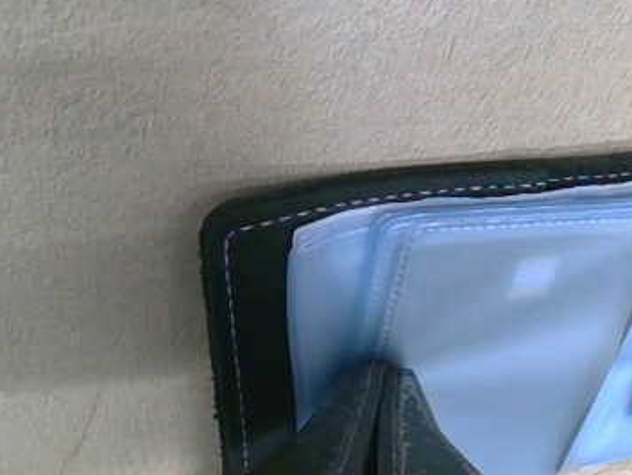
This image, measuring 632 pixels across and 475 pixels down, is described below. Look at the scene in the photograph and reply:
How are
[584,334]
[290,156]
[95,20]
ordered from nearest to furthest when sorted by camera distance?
[95,20]
[290,156]
[584,334]

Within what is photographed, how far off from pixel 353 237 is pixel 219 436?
49 mm

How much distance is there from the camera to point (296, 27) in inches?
4.05

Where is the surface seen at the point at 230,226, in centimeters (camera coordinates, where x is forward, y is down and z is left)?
(11.6, -0.2, 1.2)

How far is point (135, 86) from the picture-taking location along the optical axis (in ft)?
0.338

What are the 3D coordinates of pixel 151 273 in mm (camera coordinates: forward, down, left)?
(125, 6, 25)

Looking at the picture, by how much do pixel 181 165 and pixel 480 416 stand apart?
0.088 m

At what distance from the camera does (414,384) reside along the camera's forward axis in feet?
0.420

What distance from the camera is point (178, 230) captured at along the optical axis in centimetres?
12.1

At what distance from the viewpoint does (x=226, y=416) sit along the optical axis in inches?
5.48

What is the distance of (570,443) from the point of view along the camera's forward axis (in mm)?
182

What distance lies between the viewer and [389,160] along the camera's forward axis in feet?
0.399

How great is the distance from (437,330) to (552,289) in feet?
0.078

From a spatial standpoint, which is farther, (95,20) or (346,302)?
(346,302)

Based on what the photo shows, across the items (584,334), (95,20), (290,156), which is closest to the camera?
(95,20)

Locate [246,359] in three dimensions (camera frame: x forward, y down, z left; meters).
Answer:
(0.131, 0.020, 0.011)

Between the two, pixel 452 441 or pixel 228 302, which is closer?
pixel 228 302

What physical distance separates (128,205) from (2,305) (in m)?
0.026

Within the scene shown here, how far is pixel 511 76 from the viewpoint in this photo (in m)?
0.116

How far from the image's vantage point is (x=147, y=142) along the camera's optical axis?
0.109 m

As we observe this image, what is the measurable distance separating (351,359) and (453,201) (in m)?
0.035

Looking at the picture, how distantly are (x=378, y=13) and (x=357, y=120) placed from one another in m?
0.017
